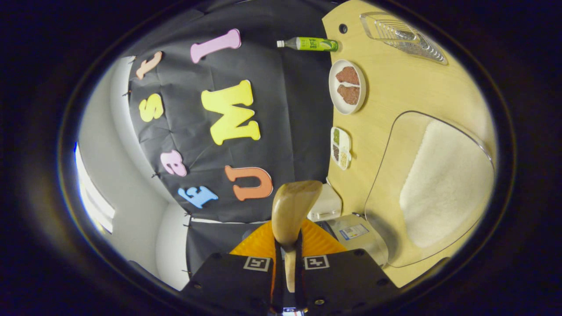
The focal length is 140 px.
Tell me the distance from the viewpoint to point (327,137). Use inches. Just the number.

27.7

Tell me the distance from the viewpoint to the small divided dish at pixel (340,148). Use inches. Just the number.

20.1

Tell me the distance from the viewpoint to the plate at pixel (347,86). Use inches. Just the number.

13.8

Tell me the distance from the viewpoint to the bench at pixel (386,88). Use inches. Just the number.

8.2

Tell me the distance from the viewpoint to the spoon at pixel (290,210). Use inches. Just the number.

3.5

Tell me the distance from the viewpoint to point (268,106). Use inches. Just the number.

24.8

